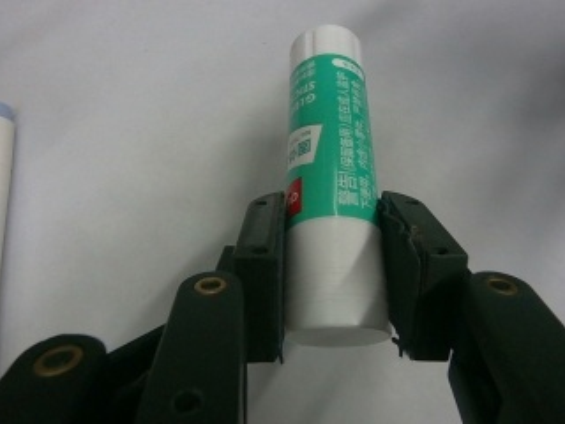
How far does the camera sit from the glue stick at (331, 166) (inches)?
3.3 inches
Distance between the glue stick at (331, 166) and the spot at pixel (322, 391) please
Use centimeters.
8.3 centimeters
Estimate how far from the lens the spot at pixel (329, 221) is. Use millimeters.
79 millimeters
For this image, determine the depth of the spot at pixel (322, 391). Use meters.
0.128 meters
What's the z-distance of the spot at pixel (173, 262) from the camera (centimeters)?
14.3 centimeters
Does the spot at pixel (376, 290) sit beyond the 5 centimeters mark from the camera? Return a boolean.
true
